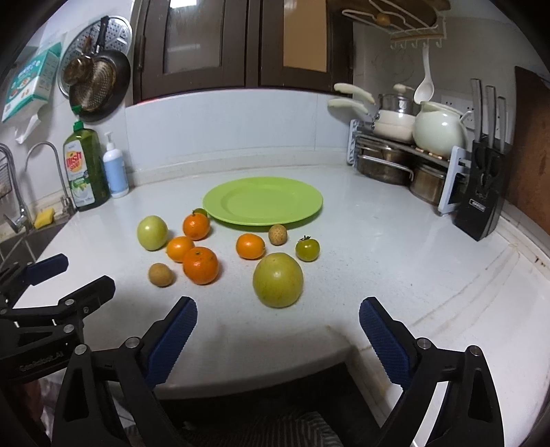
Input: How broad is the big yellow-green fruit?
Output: 4.6 cm
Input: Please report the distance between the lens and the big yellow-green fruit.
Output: 17.7 cm
